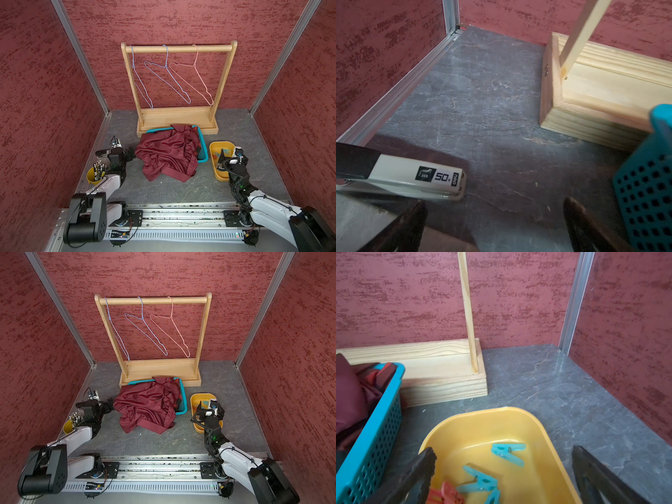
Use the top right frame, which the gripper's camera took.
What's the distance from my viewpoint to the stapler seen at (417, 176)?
roughly 13.2 cm

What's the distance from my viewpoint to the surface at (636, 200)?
roughly 16.6 cm

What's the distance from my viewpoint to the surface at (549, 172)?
roughly 20.8 cm

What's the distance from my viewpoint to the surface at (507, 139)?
roughly 22.3 cm

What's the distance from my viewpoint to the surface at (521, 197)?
roughly 18.1 cm

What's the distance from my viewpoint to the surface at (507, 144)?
roughly 21.8 cm

